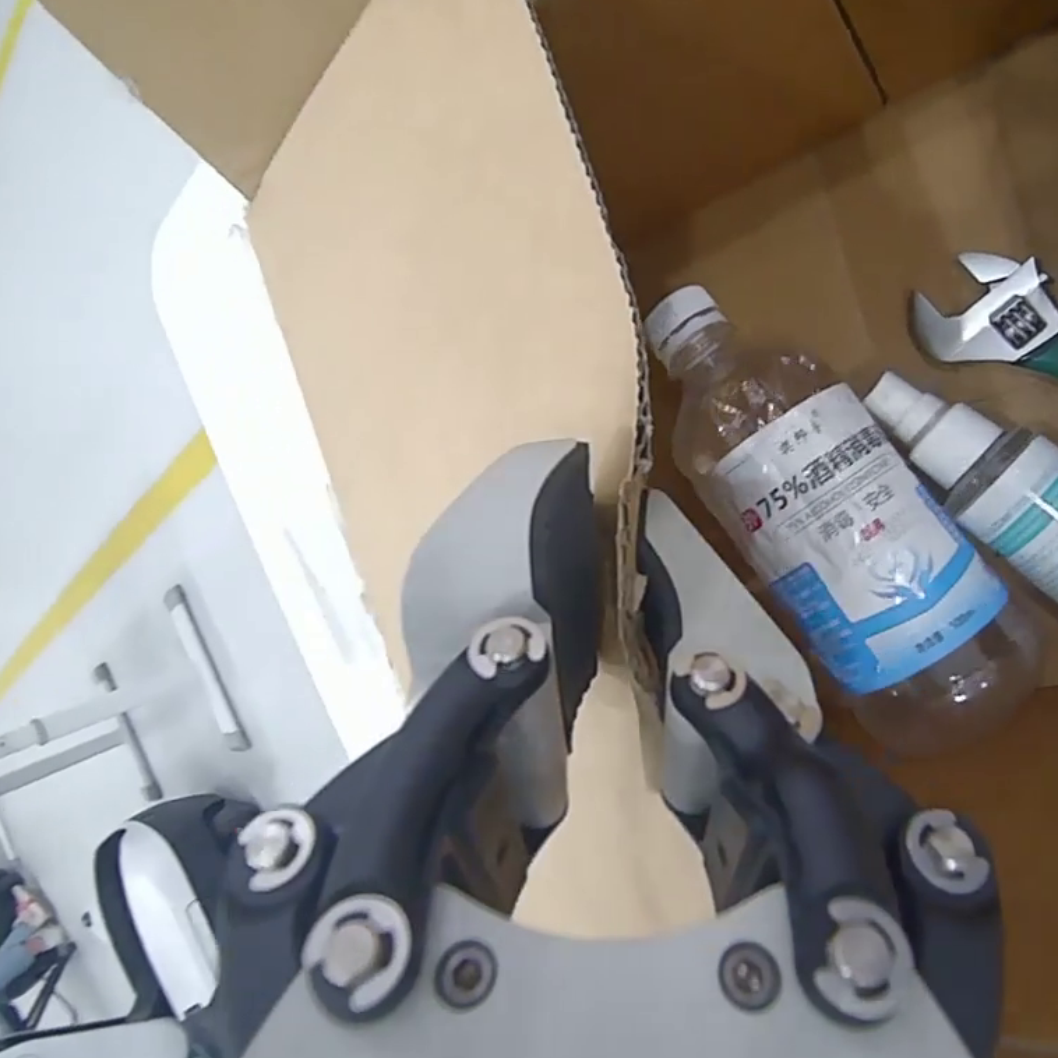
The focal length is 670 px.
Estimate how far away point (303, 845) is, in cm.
6.9
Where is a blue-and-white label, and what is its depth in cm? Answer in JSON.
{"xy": [835, 521], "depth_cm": 21.4}
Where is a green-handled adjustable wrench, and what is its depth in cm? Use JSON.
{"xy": [1014, 321], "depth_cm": 23.3}
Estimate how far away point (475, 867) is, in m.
0.078
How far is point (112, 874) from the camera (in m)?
1.578
